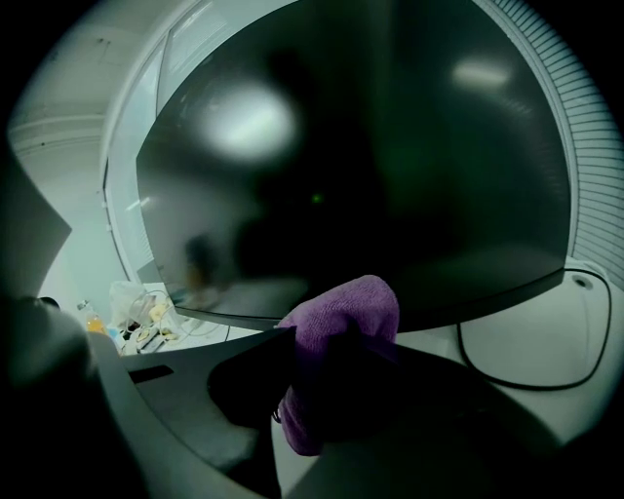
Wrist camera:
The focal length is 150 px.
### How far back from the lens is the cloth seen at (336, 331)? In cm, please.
Around 7.9 centimetres

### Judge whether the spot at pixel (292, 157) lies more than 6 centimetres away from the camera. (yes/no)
Yes

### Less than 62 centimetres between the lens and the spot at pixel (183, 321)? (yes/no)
Yes

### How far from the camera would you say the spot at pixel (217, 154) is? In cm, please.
Around 9.7 centimetres

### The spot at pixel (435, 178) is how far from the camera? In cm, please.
Around 6.6 centimetres

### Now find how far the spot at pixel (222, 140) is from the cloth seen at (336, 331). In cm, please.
Around 16.2 centimetres

